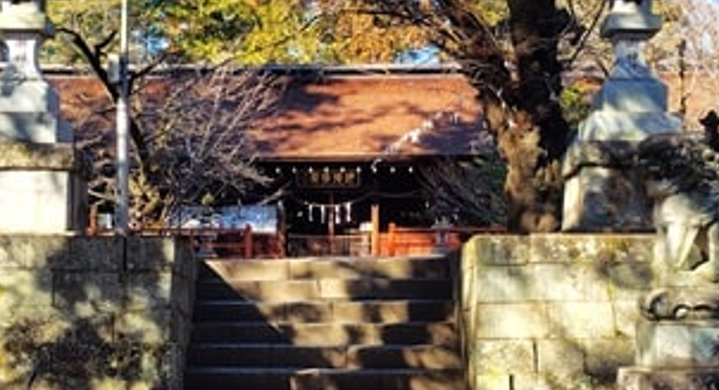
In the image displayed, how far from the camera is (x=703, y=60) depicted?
59.6ft

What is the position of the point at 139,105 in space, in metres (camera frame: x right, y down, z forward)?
(-3.73, -1.51, 18.07)

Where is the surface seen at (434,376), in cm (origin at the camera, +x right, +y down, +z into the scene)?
(52, 127, 749)

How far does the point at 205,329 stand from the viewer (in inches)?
315

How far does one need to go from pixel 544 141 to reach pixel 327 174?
9.89 metres

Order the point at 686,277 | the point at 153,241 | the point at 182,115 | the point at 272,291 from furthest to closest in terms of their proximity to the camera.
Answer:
the point at 182,115 > the point at 272,291 > the point at 153,241 > the point at 686,277

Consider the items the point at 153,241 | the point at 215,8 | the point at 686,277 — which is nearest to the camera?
the point at 686,277

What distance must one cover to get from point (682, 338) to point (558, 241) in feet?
5.95

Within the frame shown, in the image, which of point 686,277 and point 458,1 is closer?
point 686,277

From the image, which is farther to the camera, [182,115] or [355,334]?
[182,115]

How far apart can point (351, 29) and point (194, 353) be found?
13.6 metres

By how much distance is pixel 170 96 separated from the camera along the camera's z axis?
18.1 meters

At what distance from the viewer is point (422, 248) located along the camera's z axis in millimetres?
16090

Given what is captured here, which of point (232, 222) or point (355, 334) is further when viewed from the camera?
point (232, 222)

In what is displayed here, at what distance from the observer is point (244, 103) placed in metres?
18.5

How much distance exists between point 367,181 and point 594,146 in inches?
481

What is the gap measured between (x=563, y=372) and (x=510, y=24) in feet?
13.4

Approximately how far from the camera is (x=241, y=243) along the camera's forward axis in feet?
52.1

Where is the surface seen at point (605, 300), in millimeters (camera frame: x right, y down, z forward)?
(1601, 690, 7025)

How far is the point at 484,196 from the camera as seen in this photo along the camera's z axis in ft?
57.2

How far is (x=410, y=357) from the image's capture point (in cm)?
768

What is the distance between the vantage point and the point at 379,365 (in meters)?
7.69

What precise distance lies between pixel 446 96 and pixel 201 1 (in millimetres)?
5946
